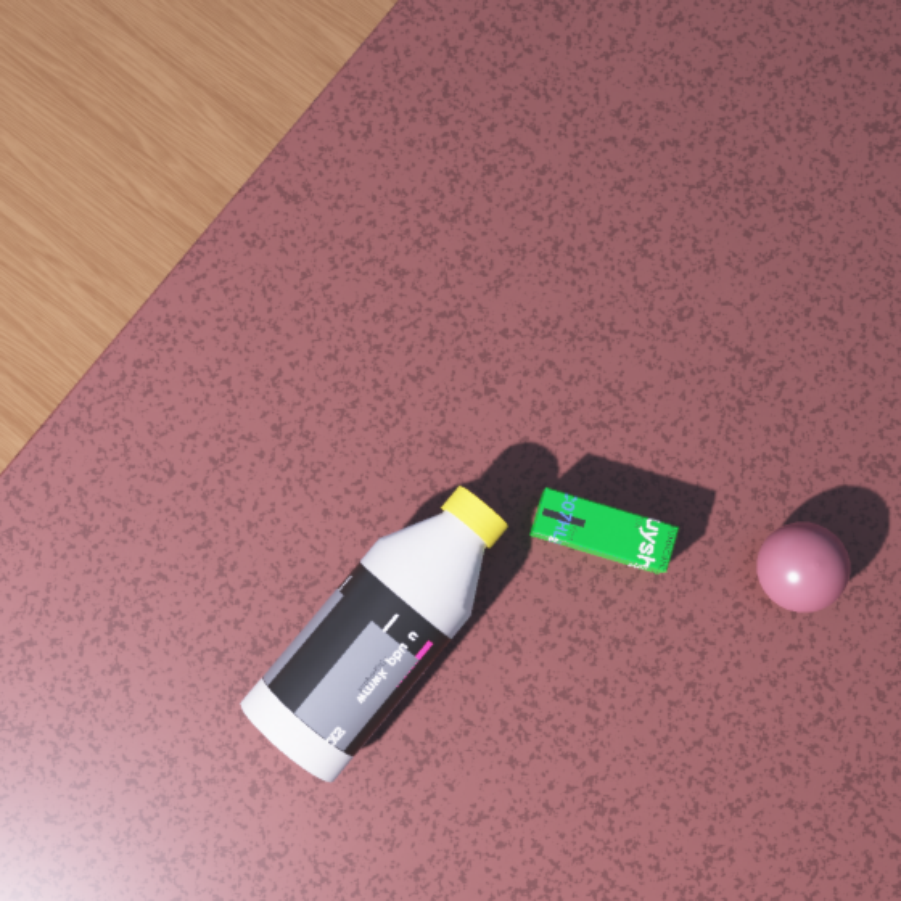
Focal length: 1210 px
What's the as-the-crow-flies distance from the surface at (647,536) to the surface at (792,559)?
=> Approx. 6.6 cm.
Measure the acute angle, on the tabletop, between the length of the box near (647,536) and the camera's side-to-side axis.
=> Approx. 17°.
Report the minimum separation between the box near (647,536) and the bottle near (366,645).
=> Approx. 1.2 cm.
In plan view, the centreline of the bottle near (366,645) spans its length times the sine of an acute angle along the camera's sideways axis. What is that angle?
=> Approx. 40°.
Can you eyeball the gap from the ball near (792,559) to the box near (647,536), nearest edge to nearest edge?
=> Approx. 4.1 cm.
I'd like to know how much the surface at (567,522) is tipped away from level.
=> Approx. 0°.
